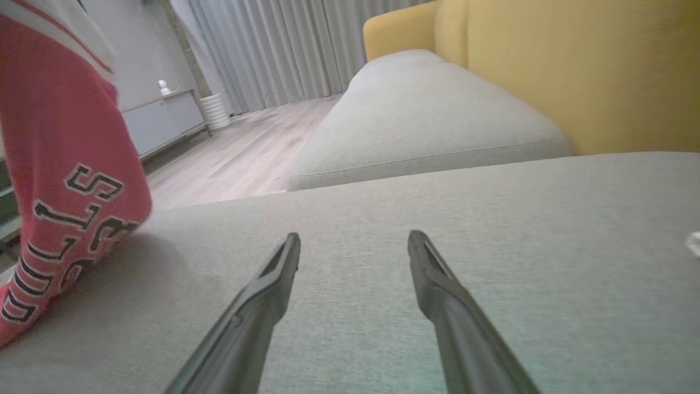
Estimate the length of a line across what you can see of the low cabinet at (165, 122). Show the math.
Real size ≈ 35.4 cm
Edge pixels: (157, 101), (174, 142)
Size in the image = sqrt((174 - 157)^2 + (142 - 101)^2) = 44 px
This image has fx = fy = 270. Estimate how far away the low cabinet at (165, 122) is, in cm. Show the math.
Depth = focal length * real size / size in the image = 270 * 35.4 / 44 = 217.2 cm
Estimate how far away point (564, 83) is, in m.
0.503
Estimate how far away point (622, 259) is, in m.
0.172
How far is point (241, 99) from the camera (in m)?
3.646
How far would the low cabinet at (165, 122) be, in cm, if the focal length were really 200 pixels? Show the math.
Depth = focal length * real size / size in the image = 200 * 35.4 / 44 = 160.9 cm
